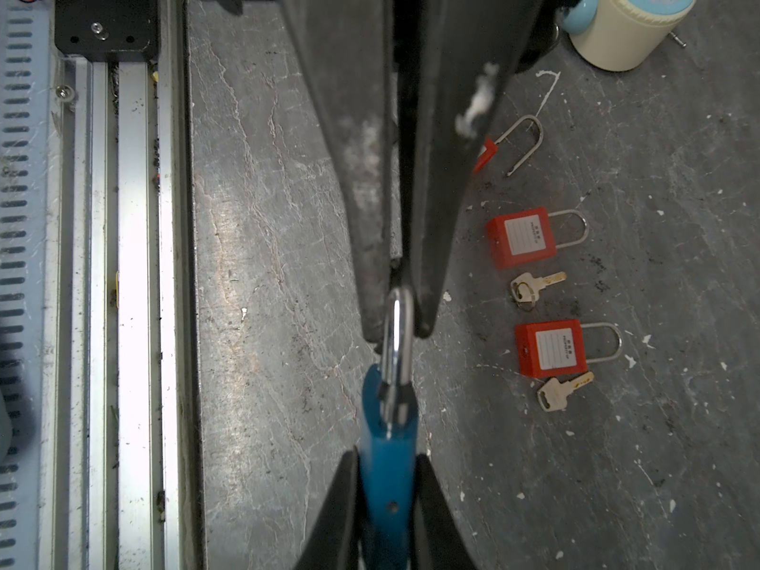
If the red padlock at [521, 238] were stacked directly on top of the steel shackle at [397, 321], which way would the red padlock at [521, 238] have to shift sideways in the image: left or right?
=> left
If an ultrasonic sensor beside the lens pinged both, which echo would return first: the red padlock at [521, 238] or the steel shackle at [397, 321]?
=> the steel shackle
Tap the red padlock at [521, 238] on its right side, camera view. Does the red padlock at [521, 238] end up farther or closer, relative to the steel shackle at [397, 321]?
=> closer
